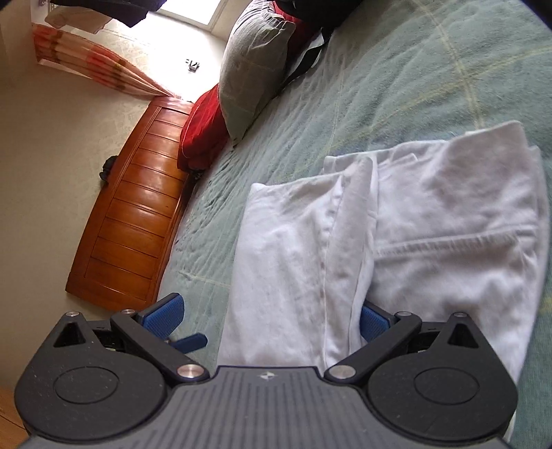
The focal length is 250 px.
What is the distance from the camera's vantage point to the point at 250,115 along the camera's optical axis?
693 mm

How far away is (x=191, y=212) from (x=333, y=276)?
3.670 feet

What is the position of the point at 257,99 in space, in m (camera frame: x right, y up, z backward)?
(-0.026, 0.381, -0.642)

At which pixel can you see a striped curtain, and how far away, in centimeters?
[86,66], 122.8 centimeters

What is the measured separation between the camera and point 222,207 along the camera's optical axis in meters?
0.625

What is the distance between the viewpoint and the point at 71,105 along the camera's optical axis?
1.279 m

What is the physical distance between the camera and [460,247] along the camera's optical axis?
0.307ft

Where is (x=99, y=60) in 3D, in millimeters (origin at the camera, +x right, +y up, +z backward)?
(-1202, 1267, -1218)

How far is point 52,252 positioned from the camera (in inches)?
43.99

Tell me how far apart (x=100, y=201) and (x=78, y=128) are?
0.617 metres

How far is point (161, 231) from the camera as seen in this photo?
1.390 meters

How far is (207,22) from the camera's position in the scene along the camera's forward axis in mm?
1906

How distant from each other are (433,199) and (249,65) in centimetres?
65.3

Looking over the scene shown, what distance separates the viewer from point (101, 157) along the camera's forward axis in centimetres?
136.4

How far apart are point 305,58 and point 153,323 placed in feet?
1.707

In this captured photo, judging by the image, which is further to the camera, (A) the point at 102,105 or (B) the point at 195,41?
(B) the point at 195,41

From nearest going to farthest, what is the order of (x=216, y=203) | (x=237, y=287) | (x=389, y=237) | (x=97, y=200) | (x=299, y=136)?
1. (x=389, y=237)
2. (x=237, y=287)
3. (x=299, y=136)
4. (x=216, y=203)
5. (x=97, y=200)

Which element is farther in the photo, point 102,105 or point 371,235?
point 102,105
